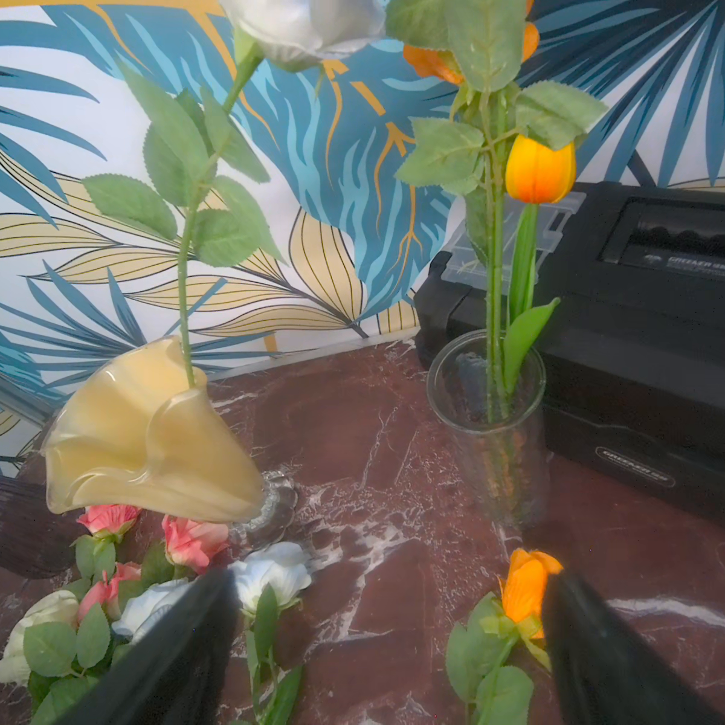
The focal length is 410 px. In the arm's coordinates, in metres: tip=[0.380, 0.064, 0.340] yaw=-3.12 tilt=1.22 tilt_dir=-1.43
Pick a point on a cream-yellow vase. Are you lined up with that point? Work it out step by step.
Cream-yellow vase: at (184, 454)
Spot straight below the gripper: (509, 704)
Gap right in the image ≈ -0.217 m
Gap up in the image ≈ 0.142 m
Image right, in the arm's axes = (cos(yaw), sin(yaw)) = (cos(-3.12), sin(-3.12)) = (-1.000, -0.022)
Image up, in the arm's axes = (-sin(yaw), cos(yaw)) = (0.022, -1.000)
Move = gap right * image right + gap up * image up = -0.217 * (-1.000, -0.022) + 0.142 * (0.022, -1.000) = (0.220, -0.137) m
Goal = tip + move = (0.380, 0.064) + (0.220, -0.137) = (0.600, -0.073) m
Distance to move = sqrt(0.220^2 + (-0.137)^2) = 0.259 m
Lined up (within 0.02 m)? 0.259 >= 0.02, so no
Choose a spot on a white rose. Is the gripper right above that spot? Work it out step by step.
White rose: at (277, 567)
Spot straight below the gripper: (509, 704)
Gap right in the image ≈ -0.202 m
Gap up in the image ≈ 0.099 m
Image right, in the arm's axes = (cos(yaw), sin(yaw)) = (cos(-3.12), sin(-3.12)) = (-1.000, -0.022)
Image up, in the arm's axes = (-sin(yaw), cos(yaw)) = (0.022, -1.000)
Move = gap right * image right + gap up * image up = -0.202 * (-1.000, -0.022) + 0.099 * (0.022, -1.000) = (0.204, -0.095) m
Goal = tip + move = (0.380, 0.064) + (0.204, -0.095) = (0.584, -0.031) m
Distance to move = sqrt(0.204^2 + (-0.095)^2) = 0.225 m
Lined up (within 0.02 m)? 0.225 >= 0.02, so no
